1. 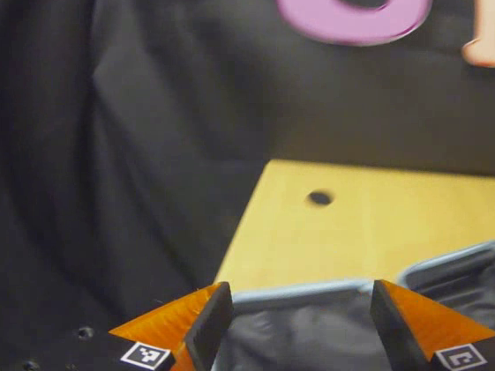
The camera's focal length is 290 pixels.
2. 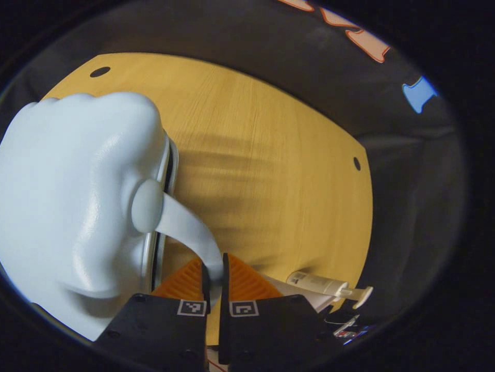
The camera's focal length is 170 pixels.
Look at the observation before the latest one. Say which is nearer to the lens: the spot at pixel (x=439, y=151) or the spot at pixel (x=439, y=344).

spot at pixel (x=439, y=344)

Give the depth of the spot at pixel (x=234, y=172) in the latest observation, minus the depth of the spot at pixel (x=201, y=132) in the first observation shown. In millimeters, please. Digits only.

-408

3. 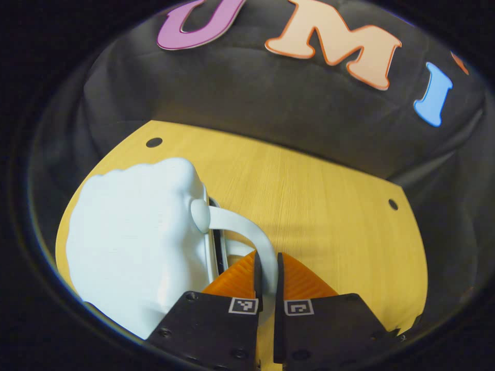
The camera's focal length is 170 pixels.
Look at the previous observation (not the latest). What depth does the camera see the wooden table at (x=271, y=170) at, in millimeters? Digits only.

301

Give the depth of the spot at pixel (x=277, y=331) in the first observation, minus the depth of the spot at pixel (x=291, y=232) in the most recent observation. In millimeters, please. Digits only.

-60

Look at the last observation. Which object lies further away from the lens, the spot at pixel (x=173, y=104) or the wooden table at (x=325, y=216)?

spot at pixel (x=173, y=104)

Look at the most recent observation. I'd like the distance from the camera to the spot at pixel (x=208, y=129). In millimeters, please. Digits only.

535

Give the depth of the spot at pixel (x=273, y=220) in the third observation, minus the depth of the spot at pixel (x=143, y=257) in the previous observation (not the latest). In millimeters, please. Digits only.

268

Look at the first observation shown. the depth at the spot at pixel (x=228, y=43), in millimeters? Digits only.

503

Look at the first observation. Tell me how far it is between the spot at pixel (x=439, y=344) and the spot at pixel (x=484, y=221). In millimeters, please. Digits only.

531

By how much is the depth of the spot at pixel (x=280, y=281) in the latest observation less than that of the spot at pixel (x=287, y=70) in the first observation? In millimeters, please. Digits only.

419

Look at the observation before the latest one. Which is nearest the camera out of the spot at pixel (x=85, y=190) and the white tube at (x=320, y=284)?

spot at pixel (x=85, y=190)

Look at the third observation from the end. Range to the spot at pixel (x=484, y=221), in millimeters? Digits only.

414

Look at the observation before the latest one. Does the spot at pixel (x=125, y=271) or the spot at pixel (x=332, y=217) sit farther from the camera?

spot at pixel (x=332, y=217)

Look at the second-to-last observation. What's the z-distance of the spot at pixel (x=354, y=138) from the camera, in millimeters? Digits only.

556

